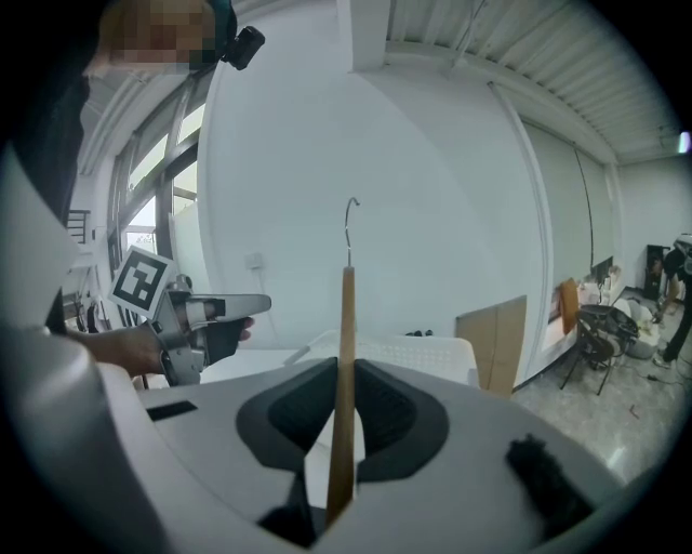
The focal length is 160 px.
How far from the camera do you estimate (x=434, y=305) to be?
2.718ft

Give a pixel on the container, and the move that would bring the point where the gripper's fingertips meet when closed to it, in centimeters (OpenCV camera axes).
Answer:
[423,350], offset (17.5, 10.7, 22.1)

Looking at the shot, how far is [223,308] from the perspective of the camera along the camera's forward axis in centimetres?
17.7

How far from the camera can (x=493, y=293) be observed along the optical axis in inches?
31.54

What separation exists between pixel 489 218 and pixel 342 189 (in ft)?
2.76

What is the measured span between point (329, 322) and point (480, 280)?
90.3 cm

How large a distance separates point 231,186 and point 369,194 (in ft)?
2.65

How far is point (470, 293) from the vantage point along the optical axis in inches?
31.80

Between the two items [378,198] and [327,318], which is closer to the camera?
[378,198]

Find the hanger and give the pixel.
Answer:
[347, 324]

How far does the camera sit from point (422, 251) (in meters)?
0.78

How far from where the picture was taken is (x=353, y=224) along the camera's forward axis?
77.7 centimetres

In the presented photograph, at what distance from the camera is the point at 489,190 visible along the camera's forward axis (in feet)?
2.29

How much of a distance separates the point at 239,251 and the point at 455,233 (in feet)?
3.94

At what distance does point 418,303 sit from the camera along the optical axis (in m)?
0.83

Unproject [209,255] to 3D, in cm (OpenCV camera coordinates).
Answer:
(-85.7, -13.7, 82.6)

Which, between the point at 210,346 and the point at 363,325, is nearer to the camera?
the point at 210,346

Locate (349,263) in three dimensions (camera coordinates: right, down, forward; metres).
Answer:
(0.010, -0.070, 0.781)
